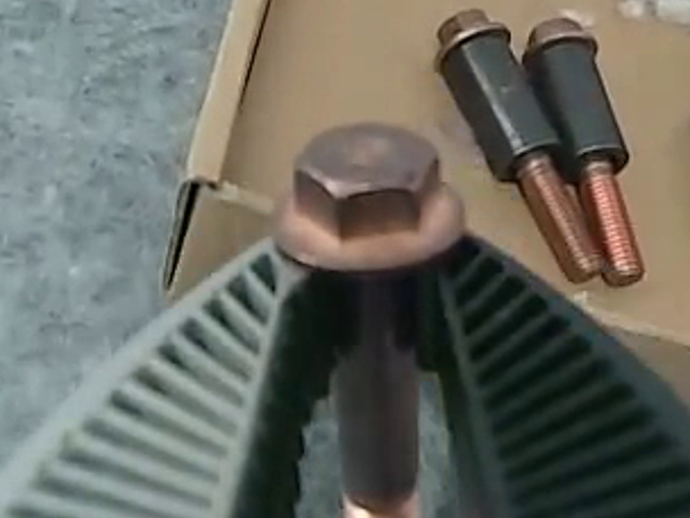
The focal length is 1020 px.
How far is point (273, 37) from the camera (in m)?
0.260
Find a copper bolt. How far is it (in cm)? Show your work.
Location: (550, 201)
Edge pixels: (527, 156), (588, 278)
Size in the image = sqrt((588 - 527)^2 + (278 - 156)^2) = 136 px
True size: about 3.2 cm
Depth = focal length * true size / size in the image = 1020 * 3.2 / 136 = 24.0 cm
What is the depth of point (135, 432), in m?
0.090
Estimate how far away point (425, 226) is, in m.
0.110
